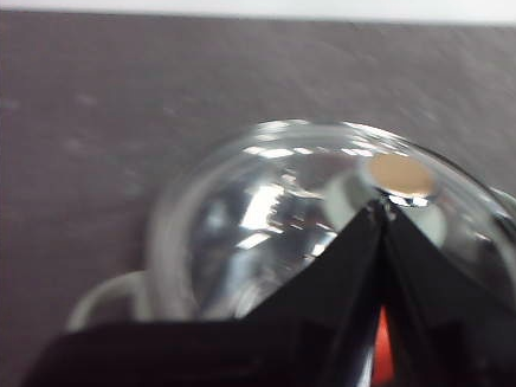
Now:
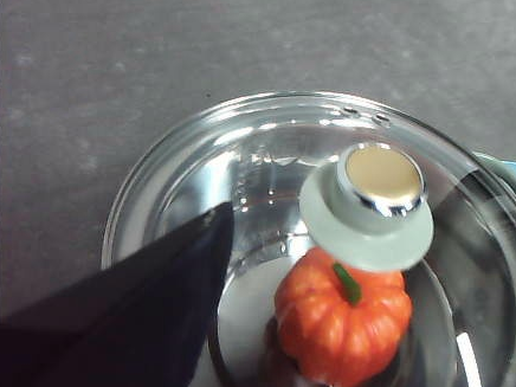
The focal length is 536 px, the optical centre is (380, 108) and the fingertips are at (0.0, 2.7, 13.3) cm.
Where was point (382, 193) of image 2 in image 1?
[400, 190]
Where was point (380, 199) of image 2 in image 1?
[397, 193]
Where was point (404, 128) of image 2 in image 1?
[421, 156]
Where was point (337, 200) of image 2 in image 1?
[359, 197]
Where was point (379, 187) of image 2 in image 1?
[397, 185]
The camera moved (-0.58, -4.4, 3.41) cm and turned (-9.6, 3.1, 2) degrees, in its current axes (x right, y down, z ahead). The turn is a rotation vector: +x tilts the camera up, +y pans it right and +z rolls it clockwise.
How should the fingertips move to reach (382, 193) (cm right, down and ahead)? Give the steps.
Match in image 1: (400, 190)
Lens distortion: small
With the camera's turn undone = (400, 190) rotated by (9.6, -3.1, -2) degrees = (372, 99)
Shift in y = 99 − 193 = -94 px
Pixels from centre = 99 − 108 = -9 px
Depth = (focal length × move down − pixels from centre × move ahead) ÷ shift = (536 × (-4.4) − (-9) × 3.41) ÷ (-94) = (-2358.4 − (-30.69)) ÷ (-94) = -2327.71 ÷ (-94) = 24.8 cm
Right of the camera = (x − centre x) × depth ÷ focal length = (382 − 380) × 24.8 ÷ 536 = 0.1 cm
Down from the camera = (y − centre y) × depth ÷ focal length = (193 − 108) × 24.8 ÷ 536 = 3.9 cm
Offset = (right, down, depth) − fingertips = (0.1, 3.9, 24.8) − (0.0, 2.7, 13.3) = (0.1, 1.2, 11.5) cm
Is that point where the fingertips would close? no
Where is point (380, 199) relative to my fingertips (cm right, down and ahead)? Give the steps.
Match in image 1: (397, 193)
Lens distortion: small
With the camera's turn undone = (397, 193) rotated by (9.6, -3.1, -2) degrees = (369, 102)
Shift in y = 102 − 199 = -97 px
Pixels from centre = 102 − 108 = -6 px
Depth = (focal length × move down − pixels from centre × move ahead) ÷ shift = (536 × (-4.4) − (-6) × 3.41) ÷ (-97) = (-2358.4 − (-20.46)) ÷ (-97) = -2337.94 ÷ (-97) = 24.1 cm
Right of the camera = (x − centre x) × depth ÷ focal length = (380 − 380) × 24.1 ÷ 536 = 0.0 cm
Down from the camera = (y − centre y) × depth ÷ focal length = (199 − 108) × 24.1 ÷ 536 = 4.1 cm
Offset = (right, down, depth) − fingertips = (0.0, 4.1, 24.1) − (0.0, 2.7, 13.3) = (0.0, 1.4, 10.8) cm
Is that point where the fingertips would close? no
